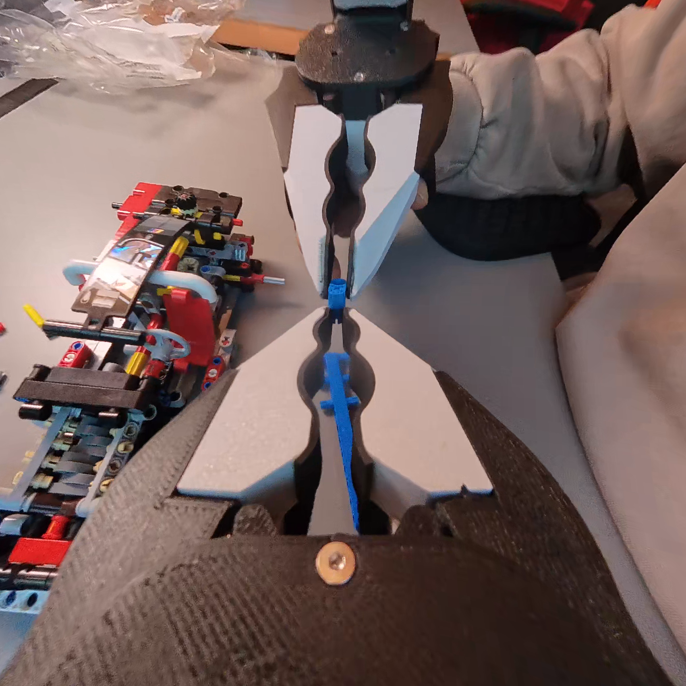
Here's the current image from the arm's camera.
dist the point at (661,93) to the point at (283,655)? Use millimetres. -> 391 mm
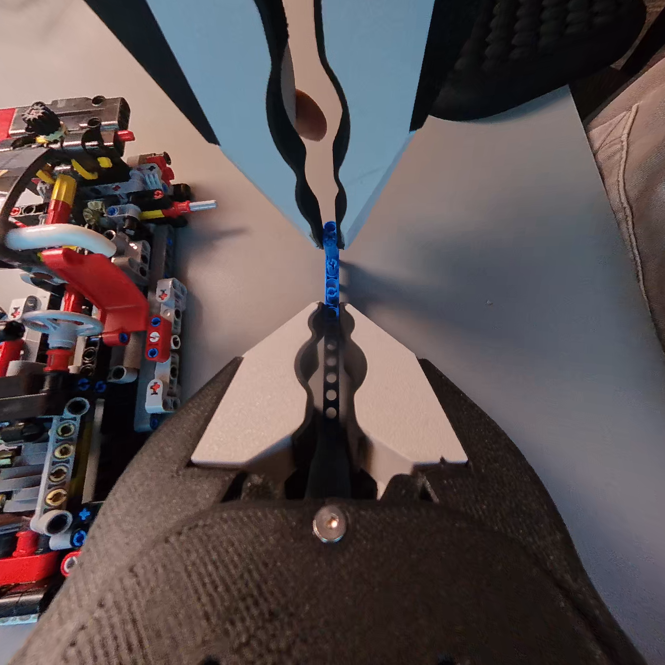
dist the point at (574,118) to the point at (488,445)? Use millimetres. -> 244 mm
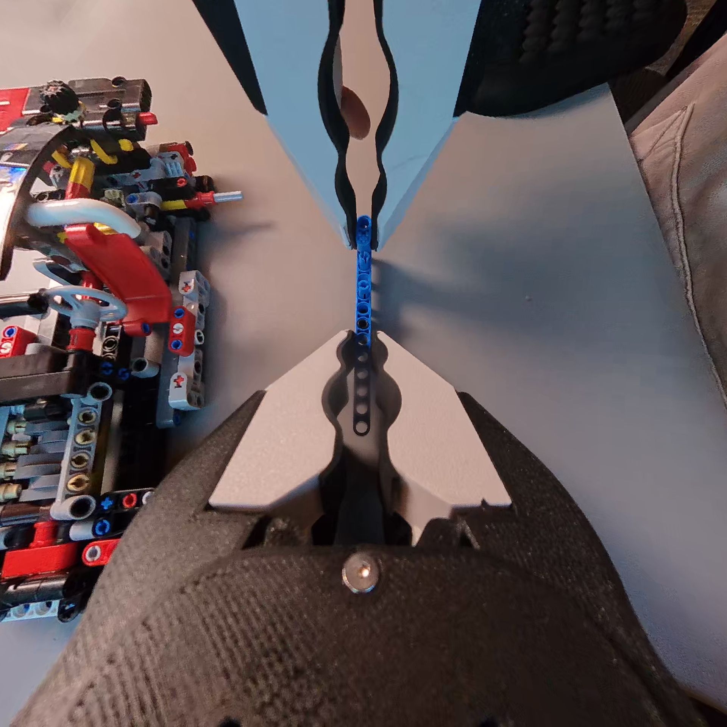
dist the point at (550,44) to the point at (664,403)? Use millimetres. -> 227 mm
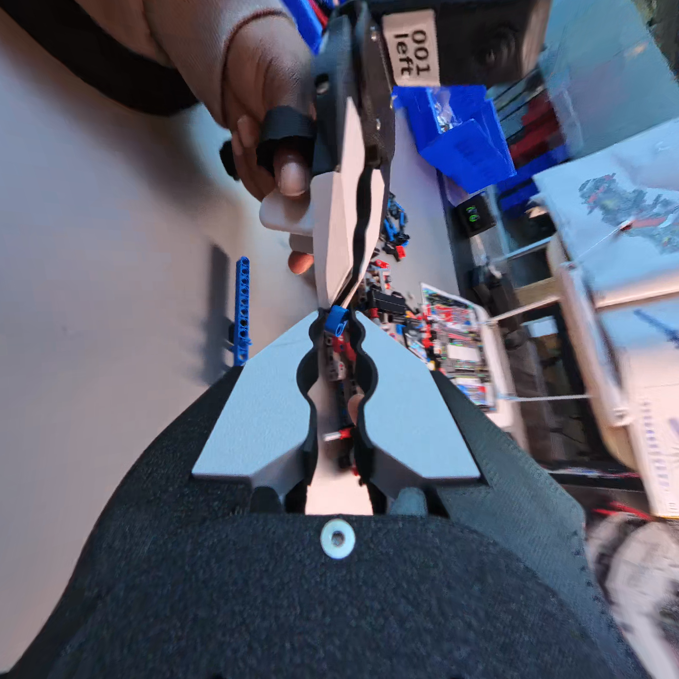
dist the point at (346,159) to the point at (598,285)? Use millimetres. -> 389 mm
